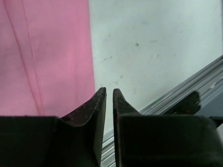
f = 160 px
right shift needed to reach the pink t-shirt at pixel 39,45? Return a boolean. False
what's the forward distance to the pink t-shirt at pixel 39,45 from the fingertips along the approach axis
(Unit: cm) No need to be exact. 10 cm.
